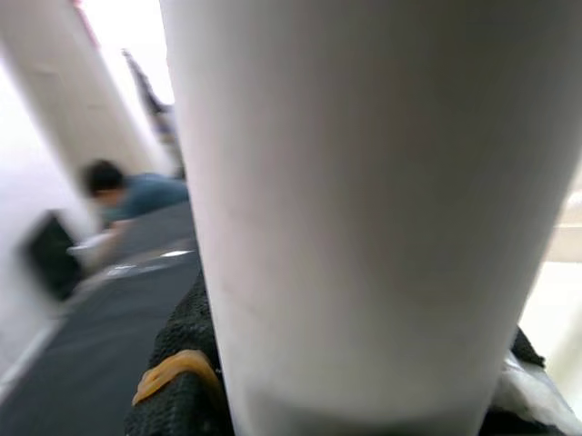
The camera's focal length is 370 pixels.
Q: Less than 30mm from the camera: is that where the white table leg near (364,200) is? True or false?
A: False.
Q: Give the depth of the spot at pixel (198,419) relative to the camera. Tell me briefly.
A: That's 62mm.
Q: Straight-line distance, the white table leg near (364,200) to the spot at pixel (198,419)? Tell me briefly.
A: Best guess: 48mm.
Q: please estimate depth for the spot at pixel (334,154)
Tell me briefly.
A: Its depth is about 44mm.
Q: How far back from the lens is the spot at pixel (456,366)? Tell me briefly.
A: Approximately 58mm.
